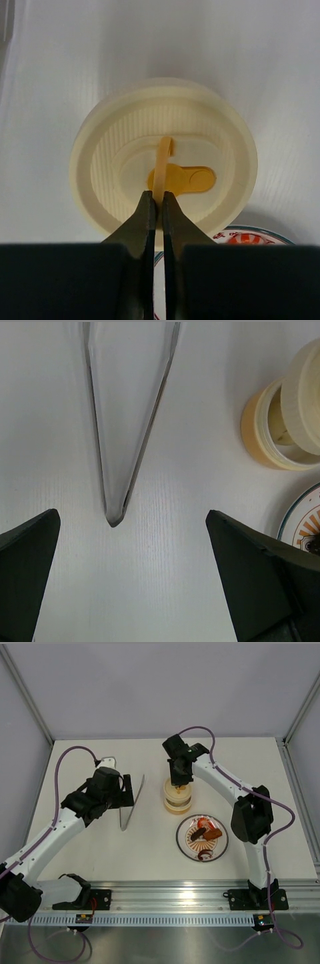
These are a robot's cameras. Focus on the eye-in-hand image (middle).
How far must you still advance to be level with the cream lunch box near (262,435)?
6.1 inches
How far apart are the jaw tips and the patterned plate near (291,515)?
11.2 inches
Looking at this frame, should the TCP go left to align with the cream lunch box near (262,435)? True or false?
False
